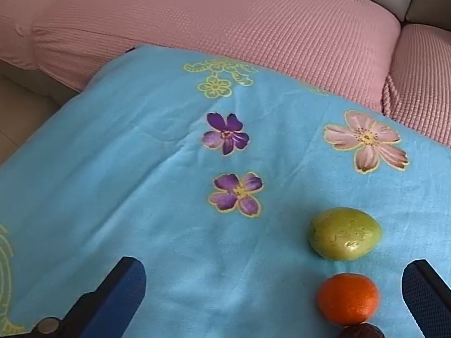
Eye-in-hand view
The estimated width of the green fruit near (x=340, y=233) is 3.7 centimeters.
When the orange near (x=348, y=299) and the green fruit near (x=340, y=233) are compared by camera distance, the farther is the green fruit.
